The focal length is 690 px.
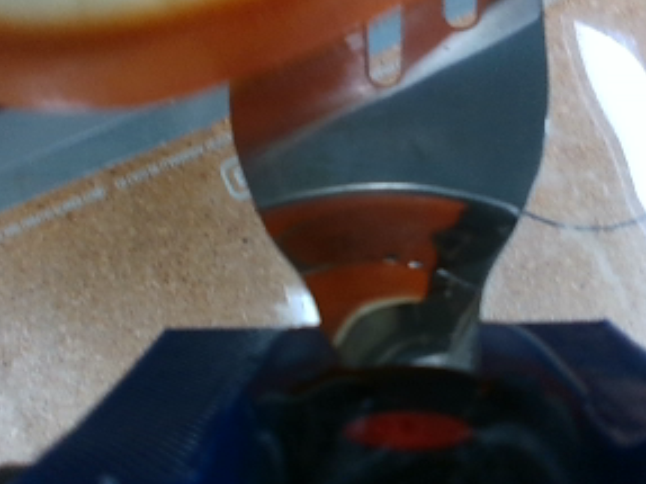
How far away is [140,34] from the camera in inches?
3.33

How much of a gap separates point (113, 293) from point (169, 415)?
171 mm

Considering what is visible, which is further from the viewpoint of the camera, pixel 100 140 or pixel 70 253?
pixel 70 253

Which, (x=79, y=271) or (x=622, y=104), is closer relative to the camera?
(x=79, y=271)

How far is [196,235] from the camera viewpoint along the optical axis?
0.805 ft

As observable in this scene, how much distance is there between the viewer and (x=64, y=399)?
239 mm

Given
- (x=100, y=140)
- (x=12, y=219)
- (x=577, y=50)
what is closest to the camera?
(x=100, y=140)

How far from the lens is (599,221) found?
0.889 ft

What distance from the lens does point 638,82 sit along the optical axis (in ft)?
0.894

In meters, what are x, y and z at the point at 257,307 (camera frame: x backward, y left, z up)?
(-0.249, 0.024, -0.024)

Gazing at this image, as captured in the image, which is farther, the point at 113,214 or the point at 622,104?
the point at 622,104

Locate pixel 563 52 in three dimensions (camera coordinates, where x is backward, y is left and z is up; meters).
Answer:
(-0.267, -0.093, 0.073)

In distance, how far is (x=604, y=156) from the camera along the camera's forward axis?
271mm

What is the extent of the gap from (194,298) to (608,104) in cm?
17.6

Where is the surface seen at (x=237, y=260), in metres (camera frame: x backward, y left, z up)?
(-0.248, 0.031, -0.006)

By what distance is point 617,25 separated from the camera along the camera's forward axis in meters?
0.270

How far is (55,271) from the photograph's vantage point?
0.781 feet

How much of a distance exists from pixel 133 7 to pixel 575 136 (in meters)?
0.222

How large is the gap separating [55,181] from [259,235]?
8.7 cm

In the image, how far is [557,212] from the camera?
10.54 inches

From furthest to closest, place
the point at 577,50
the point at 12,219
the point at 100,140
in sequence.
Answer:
the point at 577,50
the point at 12,219
the point at 100,140

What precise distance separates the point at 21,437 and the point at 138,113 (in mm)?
129

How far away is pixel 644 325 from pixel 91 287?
212 mm
